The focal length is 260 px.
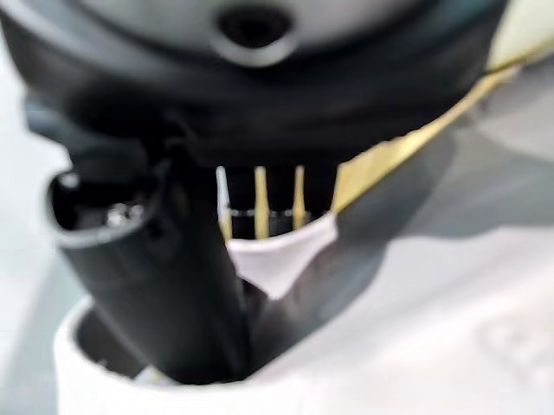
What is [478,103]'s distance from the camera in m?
0.133

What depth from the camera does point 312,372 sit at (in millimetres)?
76

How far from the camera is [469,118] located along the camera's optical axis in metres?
0.133

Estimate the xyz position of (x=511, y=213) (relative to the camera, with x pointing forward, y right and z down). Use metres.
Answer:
(0.135, 0.121, -0.001)

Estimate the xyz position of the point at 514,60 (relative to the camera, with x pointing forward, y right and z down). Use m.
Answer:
(0.113, 0.104, -0.068)

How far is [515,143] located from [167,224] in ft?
0.471

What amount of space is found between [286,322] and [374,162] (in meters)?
0.098

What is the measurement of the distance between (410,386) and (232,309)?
52 millimetres

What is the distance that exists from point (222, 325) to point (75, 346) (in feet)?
0.169

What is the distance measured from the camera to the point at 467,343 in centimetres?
9.0

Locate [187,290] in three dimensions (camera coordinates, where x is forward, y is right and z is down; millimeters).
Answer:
(60, -20, 17)

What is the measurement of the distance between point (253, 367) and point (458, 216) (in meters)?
0.139

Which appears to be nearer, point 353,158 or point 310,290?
point 353,158

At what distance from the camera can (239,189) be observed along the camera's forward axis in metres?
0.130

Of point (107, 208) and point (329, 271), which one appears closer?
point (107, 208)

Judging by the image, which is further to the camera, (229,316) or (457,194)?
(457,194)

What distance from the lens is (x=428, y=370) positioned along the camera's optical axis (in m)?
0.084

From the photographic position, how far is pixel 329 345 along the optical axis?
91mm

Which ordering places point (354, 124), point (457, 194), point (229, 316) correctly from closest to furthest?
point (354, 124) < point (229, 316) < point (457, 194)

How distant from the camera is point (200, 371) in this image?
0.074 meters

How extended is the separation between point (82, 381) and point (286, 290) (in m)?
0.084

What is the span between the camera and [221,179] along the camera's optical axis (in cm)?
12.7

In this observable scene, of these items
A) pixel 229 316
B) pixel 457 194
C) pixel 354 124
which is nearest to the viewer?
pixel 354 124
